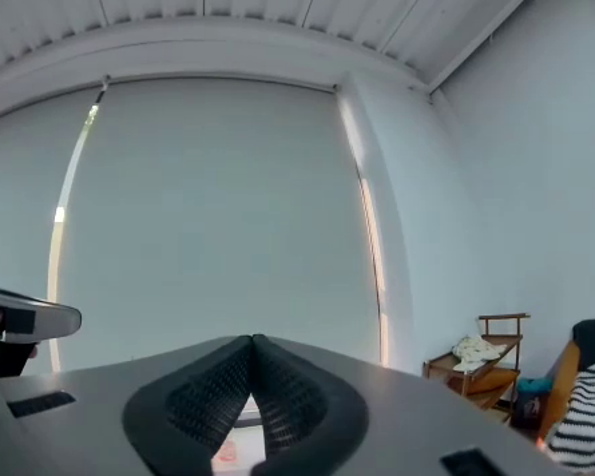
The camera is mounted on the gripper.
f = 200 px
depth of the spot at pixel <185, 125> ... 108.8cm
the spot at pixel <245, 293> z distance from camera ... 102.7cm
camera-to-spot at pixel <369, 157> distance ... 137.8cm
the spot at pixel <409, 96> vs the spot at pixel <222, 166> farther ... The spot at pixel <409, 96>
point-to-point distance the spot at pixel <409, 96>–the spot at pixel <369, 157> ... 104.7cm
the spot at pixel <133, 177> z-depth ... 90.9cm
the spot at pixel <316, 282> observed depth ... 118.5cm
